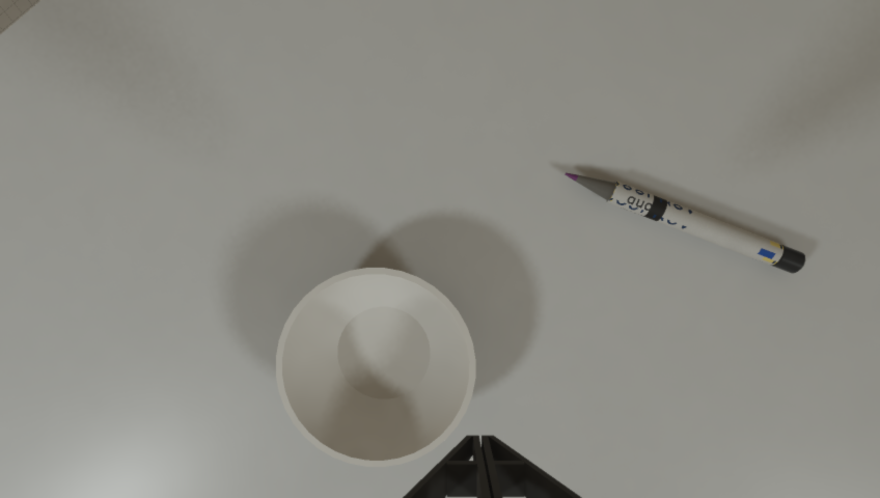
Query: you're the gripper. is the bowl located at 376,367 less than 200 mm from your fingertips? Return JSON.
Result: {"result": true}
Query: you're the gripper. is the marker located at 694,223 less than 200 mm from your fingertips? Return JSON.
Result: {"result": true}
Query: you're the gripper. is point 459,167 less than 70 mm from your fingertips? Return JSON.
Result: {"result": false}
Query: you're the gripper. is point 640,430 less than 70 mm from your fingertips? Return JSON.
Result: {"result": false}
